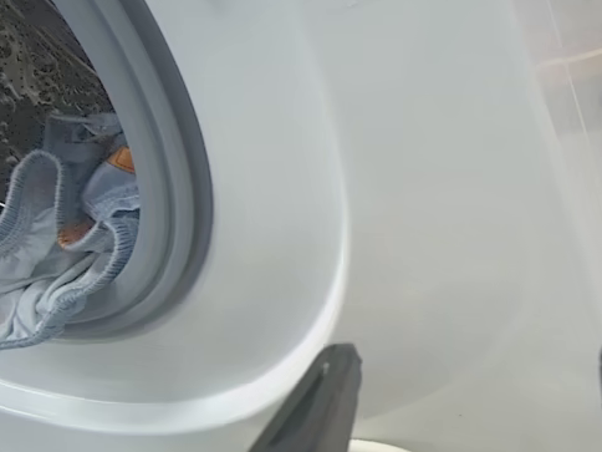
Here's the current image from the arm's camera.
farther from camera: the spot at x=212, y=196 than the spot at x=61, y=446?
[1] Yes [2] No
2
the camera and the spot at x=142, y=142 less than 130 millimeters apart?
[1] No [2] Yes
1
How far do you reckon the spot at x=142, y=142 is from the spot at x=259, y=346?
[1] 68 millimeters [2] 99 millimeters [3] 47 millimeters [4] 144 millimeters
4
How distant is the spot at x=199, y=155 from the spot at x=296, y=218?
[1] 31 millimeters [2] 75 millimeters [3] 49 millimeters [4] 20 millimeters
3
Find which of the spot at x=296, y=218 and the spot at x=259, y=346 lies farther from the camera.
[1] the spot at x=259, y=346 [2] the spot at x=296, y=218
1
